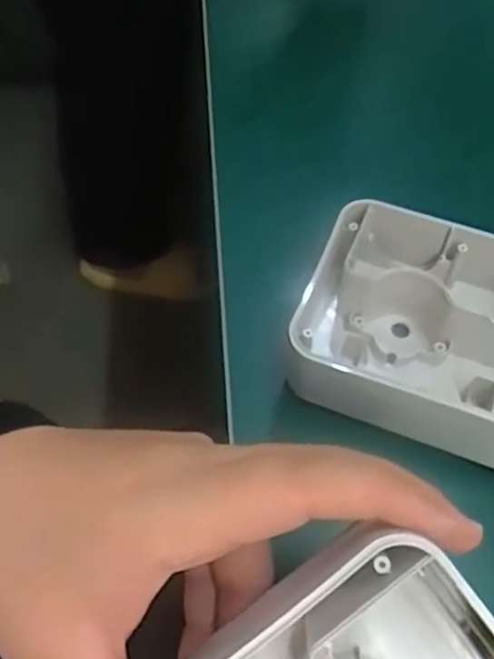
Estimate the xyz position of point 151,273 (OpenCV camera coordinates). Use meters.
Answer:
(-0.162, -0.096, 1.174)

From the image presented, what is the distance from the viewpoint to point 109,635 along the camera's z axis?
0.208 m

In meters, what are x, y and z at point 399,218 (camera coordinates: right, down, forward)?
(0.075, -0.055, 0.340)

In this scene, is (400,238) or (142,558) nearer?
(142,558)

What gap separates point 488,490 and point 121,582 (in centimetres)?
17.3

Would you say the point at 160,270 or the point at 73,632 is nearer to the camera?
the point at 73,632

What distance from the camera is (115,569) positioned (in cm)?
20.8

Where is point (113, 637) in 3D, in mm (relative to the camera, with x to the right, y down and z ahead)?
(-38, 88, 209)

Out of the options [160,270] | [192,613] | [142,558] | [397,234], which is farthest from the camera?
[160,270]

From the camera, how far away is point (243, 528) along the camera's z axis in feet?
0.663

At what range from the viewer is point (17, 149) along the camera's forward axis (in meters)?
1.266

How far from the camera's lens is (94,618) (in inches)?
8.22

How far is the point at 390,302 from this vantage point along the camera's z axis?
13.63 inches

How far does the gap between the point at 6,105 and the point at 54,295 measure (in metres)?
0.378

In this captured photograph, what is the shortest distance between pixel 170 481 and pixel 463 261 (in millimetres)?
201

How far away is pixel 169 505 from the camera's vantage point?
20.6 cm

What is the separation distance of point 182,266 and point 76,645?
38.10 inches

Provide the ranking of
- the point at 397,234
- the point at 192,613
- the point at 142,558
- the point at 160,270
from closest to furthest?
the point at 142,558, the point at 192,613, the point at 397,234, the point at 160,270

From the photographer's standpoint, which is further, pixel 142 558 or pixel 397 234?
pixel 397 234

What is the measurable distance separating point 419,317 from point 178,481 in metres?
0.180

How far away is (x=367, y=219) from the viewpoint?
0.341m

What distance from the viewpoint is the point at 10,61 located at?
1363 millimetres
